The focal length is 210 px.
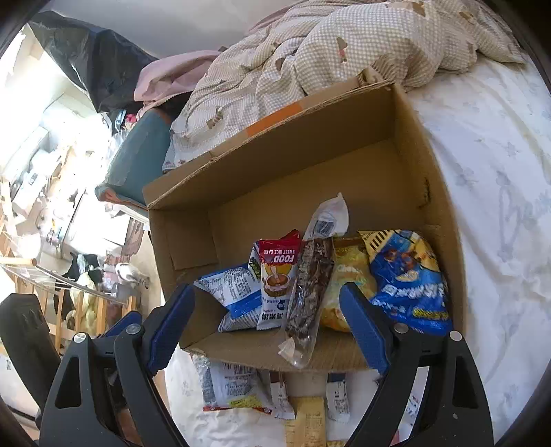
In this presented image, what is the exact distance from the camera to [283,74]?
34.4cm

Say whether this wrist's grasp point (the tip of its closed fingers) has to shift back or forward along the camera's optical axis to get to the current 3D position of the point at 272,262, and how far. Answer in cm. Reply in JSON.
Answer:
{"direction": "forward", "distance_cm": 8.2}

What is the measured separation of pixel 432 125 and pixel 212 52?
1014mm

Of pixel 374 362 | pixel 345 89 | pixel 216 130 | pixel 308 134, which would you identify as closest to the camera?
pixel 374 362

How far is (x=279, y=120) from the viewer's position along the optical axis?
0.298m

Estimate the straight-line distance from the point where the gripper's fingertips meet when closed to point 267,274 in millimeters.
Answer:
83

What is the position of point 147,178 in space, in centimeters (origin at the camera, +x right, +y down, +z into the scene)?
(-36.0, -15.1, 55.5)

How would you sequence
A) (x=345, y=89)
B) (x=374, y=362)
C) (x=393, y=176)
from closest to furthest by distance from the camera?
1. (x=374, y=362)
2. (x=393, y=176)
3. (x=345, y=89)

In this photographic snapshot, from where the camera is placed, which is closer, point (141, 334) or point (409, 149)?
point (141, 334)

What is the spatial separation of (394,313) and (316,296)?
65mm

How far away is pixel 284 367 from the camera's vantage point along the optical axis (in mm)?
145

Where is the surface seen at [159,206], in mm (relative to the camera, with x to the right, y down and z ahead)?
(-128, -27, 230)

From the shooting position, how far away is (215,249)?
0.306 m

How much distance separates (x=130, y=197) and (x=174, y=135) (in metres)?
0.292

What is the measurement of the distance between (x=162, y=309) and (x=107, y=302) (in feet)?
5.813

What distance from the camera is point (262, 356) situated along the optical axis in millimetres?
172

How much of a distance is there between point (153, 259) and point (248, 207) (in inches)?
63.61

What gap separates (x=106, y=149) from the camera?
75.6cm

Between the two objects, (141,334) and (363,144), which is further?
(363,144)

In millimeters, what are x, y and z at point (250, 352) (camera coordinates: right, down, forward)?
(-16, 123, 185)

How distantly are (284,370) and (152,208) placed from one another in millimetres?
223

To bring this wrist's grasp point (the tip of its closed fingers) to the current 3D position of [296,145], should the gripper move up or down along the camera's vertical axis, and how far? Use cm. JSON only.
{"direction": "up", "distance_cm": 10.9}

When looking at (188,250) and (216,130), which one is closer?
(188,250)

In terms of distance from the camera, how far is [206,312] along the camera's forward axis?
25.8cm

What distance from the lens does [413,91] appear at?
0.769 feet

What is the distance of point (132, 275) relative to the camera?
1.424 meters

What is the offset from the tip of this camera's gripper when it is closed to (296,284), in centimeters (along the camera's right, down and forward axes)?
(2.7, 1.6, 6.5)
